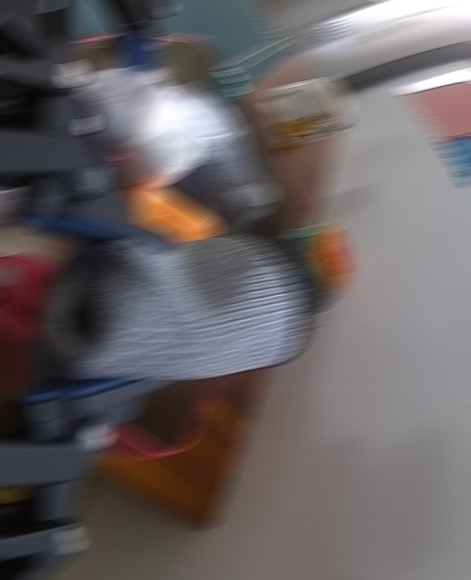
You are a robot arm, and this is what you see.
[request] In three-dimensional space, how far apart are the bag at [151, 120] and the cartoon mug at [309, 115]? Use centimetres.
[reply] 35.8cm.
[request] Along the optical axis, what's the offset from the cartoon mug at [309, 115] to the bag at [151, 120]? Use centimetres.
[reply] -29.1cm.
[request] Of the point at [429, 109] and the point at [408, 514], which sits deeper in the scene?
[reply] The point at [429, 109].
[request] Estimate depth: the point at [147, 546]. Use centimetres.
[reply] 21.1cm.
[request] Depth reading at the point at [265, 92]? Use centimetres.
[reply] 48.8cm.
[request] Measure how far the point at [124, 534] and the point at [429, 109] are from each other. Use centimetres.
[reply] 106.6cm.
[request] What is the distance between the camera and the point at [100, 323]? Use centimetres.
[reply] 8.2cm.
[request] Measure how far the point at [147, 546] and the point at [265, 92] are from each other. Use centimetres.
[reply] 57.1cm.
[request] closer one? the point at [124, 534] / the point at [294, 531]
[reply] The point at [294, 531].
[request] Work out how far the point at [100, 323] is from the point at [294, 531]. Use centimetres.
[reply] 17.7cm.
